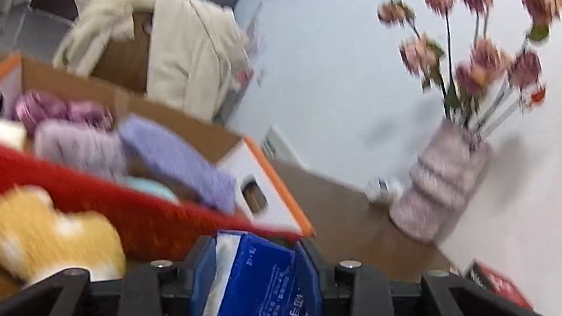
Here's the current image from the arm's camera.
The range from the camera to the purple knitted cloth near (x=162, y=150) is 389 millimeters.
Tip to tip, the purple knitted cloth near (x=162, y=150) measures about 139 millimeters.
The yellow-and-white plush toy lies at roughly 221 millimeters from the camera.
The camera sees the blue tissue pack at a depth of 135 millimeters.
